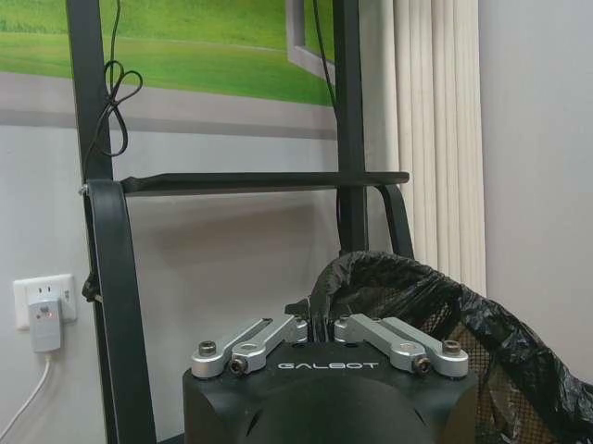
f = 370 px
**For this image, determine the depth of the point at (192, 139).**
~0.75 m

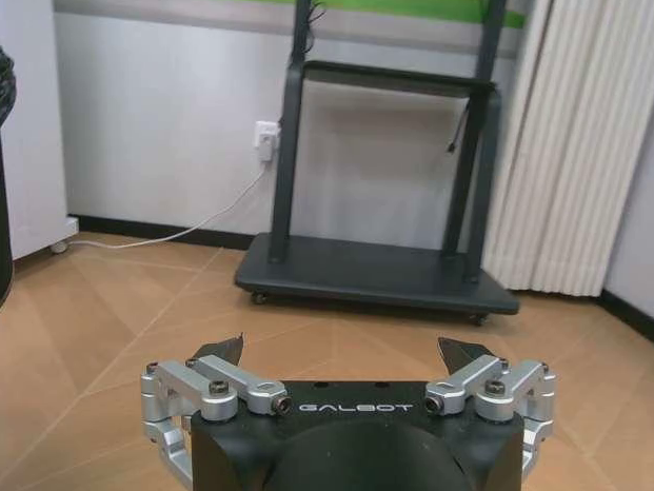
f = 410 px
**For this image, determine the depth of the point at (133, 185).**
~1.39 m

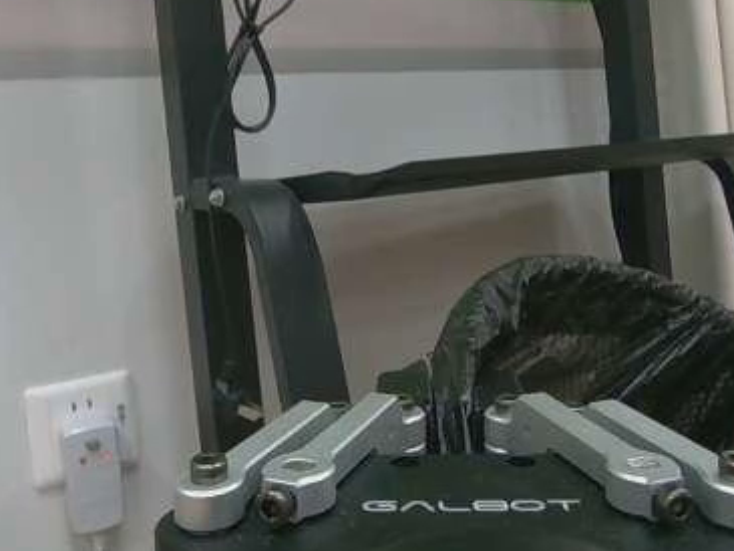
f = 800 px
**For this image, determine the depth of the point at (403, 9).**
~0.84 m

